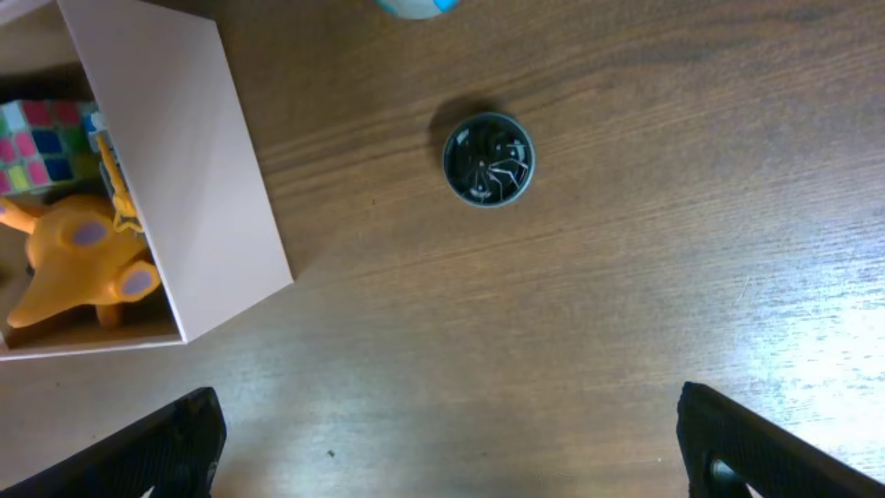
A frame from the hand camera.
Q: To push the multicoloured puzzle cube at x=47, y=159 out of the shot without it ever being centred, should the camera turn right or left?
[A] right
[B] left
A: [A] right
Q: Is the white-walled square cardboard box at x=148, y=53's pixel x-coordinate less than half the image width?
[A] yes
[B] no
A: [A] yes
